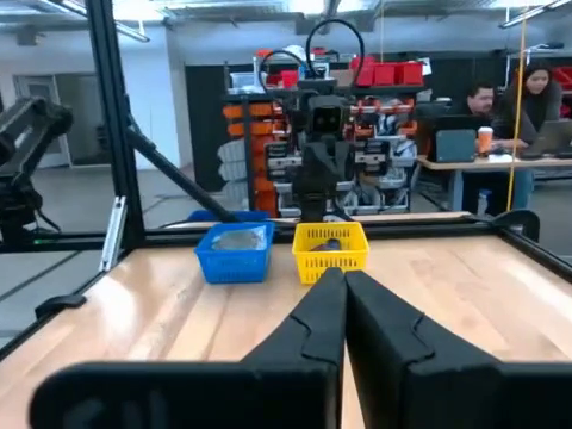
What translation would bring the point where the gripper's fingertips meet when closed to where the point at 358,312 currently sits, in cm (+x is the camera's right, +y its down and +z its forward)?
(0.0, 0.3, -2.4)

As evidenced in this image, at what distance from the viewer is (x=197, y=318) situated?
1.655ft

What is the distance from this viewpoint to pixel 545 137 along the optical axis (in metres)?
2.306

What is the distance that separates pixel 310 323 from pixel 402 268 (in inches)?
22.72

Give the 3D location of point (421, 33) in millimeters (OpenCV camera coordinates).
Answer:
(1452, -1934, 4103)

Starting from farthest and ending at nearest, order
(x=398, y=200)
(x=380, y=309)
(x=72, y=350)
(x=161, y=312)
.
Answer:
(x=398, y=200) > (x=161, y=312) > (x=72, y=350) > (x=380, y=309)

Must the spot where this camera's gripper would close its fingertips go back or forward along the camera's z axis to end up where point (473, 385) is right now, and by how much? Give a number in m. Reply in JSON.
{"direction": "back", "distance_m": 0.069}

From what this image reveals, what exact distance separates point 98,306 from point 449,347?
0.575 metres

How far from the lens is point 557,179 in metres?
4.001

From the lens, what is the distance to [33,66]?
4354 millimetres

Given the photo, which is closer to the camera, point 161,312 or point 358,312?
point 358,312

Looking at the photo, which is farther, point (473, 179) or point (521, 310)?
point (473, 179)

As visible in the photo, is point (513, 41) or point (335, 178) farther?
point (513, 41)

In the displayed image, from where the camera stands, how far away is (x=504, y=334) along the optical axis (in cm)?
42.4

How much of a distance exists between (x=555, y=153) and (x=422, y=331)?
2.478m

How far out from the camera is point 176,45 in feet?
14.429

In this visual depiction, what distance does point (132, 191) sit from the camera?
2.449ft

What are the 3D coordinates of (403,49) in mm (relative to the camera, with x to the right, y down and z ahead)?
(1270, -1781, 4148)

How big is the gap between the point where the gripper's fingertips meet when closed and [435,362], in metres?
0.052

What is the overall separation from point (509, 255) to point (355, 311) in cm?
66.1

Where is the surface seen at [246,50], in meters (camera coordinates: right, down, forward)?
(-0.440, -1.830, 4.387)

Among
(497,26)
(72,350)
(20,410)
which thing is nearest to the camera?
(20,410)

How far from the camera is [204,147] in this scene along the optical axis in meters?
3.928

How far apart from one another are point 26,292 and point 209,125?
7.303 ft

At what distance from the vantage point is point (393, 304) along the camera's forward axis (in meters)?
0.080

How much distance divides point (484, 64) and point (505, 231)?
3786mm

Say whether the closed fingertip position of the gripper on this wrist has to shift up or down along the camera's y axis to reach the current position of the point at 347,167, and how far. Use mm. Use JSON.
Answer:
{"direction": "up", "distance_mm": 84}
